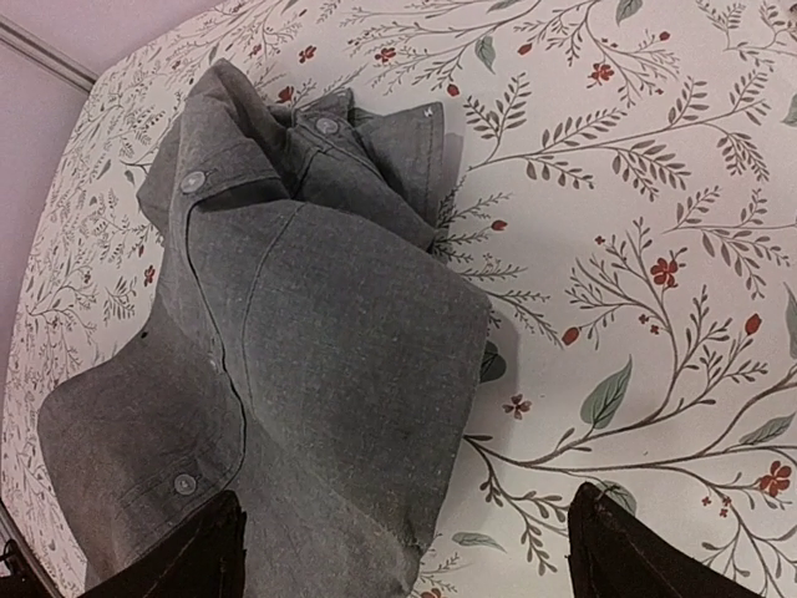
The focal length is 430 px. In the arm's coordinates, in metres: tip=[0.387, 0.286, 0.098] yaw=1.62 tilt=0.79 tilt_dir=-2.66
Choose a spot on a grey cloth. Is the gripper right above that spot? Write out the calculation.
Grey cloth: at (297, 374)
Where the gripper would land: (485, 465)
Gap right in the image ≈ -0.045 m
Gap up in the image ≈ 0.038 m
Image right, in the arm's axes = (cos(yaw), sin(yaw)) = (cos(1.62), sin(1.62)) = (-0.049, 0.999)
Image up, in the arm's axes = (-sin(yaw), cos(yaw)) = (-0.999, -0.049)
Move = gap right × image right + gap up × image up = -0.045 × (-0.049, 0.999) + 0.038 × (-0.999, -0.049) = (-0.036, -0.047) m
Goal = tip + move = (0.387, 0.286) + (-0.036, -0.047) = (0.351, 0.239) m
Distance to move = √((-0.036)² + (-0.047)²) = 0.059 m
Lined up (within 0.02 m)? 0.059 ≥ 0.02, so no
